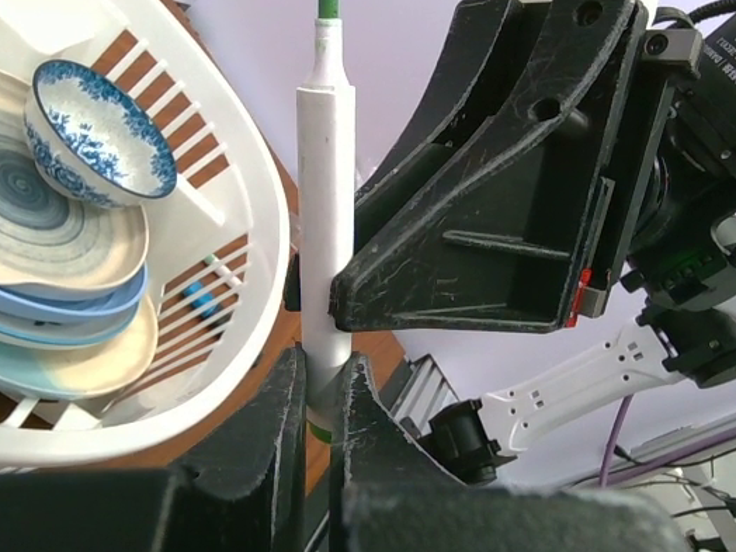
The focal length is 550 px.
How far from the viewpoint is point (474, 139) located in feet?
0.490

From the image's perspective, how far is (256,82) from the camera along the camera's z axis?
3.079 ft

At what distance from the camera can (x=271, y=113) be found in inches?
37.05

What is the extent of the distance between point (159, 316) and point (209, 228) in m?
0.085

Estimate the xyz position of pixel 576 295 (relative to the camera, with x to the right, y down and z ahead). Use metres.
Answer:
(0.065, 0.006, 0.173)

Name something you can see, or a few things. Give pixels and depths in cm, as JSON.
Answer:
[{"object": "uncapped pen", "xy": [326, 167], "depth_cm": 11.4}]

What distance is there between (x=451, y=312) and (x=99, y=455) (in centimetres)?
15.4

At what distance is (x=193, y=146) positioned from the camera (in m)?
0.490

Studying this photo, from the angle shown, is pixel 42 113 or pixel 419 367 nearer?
pixel 42 113

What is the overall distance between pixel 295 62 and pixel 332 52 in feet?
2.846

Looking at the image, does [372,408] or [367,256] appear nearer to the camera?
[372,408]

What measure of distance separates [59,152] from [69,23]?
0.169 metres

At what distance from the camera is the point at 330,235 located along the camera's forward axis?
0.122m

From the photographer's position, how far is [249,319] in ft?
1.161

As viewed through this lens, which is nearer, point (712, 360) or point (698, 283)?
point (698, 283)

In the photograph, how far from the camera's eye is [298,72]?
910 millimetres

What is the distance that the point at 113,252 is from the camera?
40.5 centimetres

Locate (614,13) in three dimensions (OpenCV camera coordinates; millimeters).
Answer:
(68, -72, 150)
